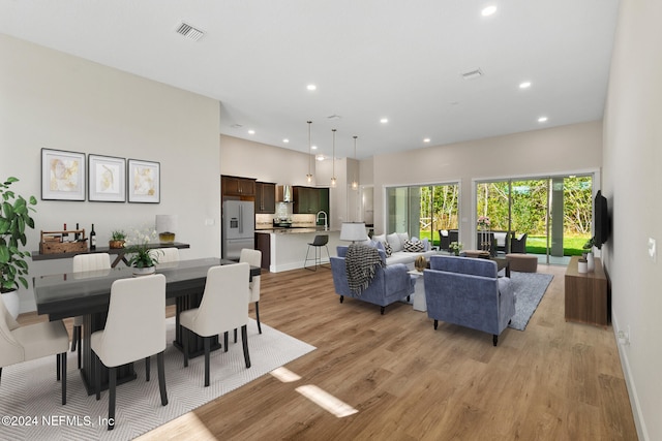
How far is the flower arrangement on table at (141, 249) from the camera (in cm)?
258.0
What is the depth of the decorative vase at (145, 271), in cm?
256.2
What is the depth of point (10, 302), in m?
3.397
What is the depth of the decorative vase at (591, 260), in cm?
397.3
